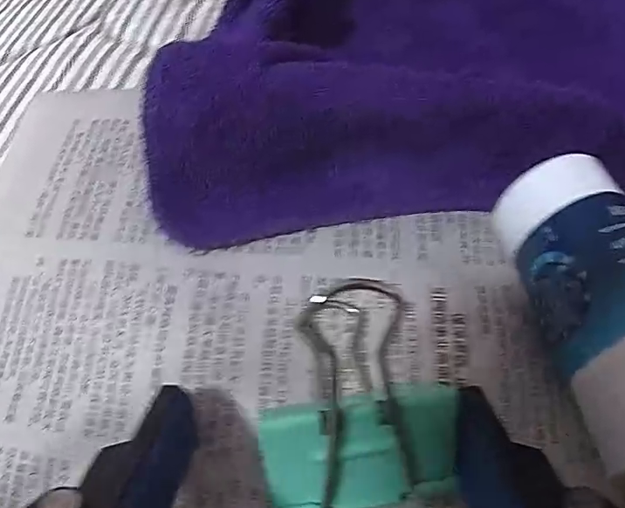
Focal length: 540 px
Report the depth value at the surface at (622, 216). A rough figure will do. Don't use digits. Eleven centimetres
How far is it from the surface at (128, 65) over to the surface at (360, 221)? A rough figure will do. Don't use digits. Thirteen centimetres
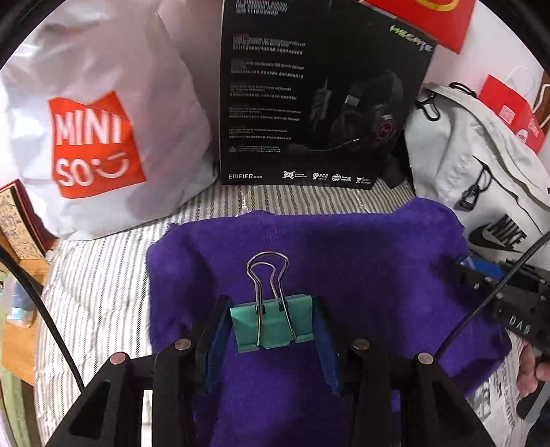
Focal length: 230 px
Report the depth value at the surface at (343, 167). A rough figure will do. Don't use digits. Twenty-seven centimetres
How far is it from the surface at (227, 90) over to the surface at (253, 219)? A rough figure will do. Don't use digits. Twelve centimetres
